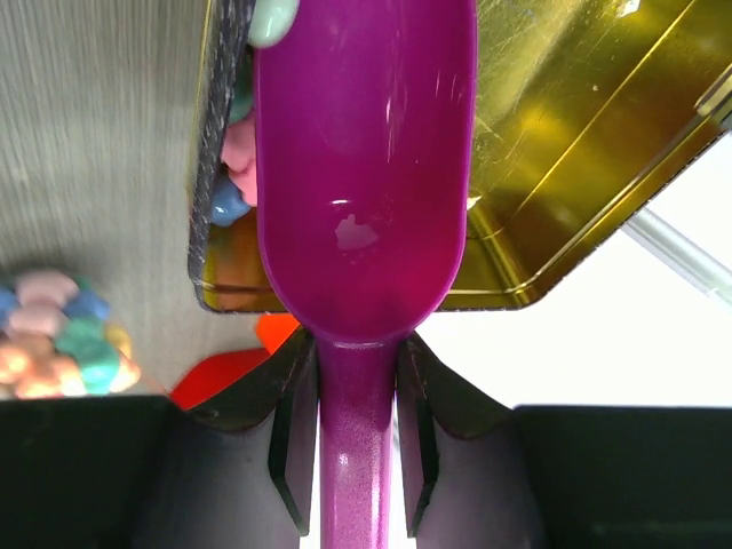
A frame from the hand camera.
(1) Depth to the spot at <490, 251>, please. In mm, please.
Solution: 249 mm
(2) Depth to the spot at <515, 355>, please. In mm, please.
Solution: 690 mm
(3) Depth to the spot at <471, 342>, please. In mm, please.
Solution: 745 mm
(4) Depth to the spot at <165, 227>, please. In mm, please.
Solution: 252 mm
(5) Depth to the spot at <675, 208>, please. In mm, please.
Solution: 405 mm
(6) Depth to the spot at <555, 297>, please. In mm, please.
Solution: 609 mm
